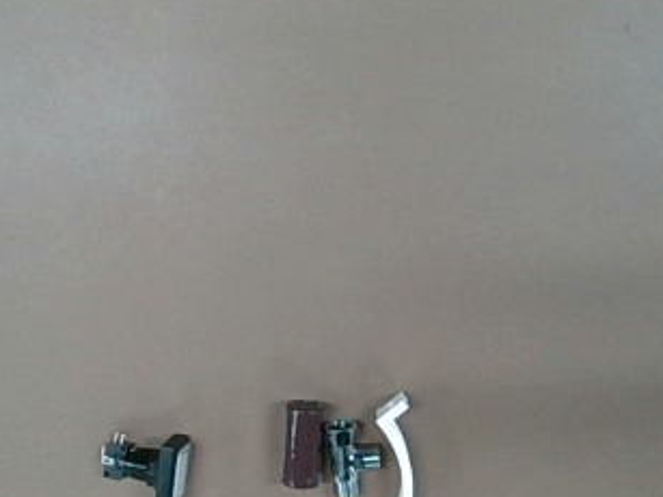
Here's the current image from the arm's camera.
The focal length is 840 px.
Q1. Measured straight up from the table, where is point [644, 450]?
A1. 0.000 metres

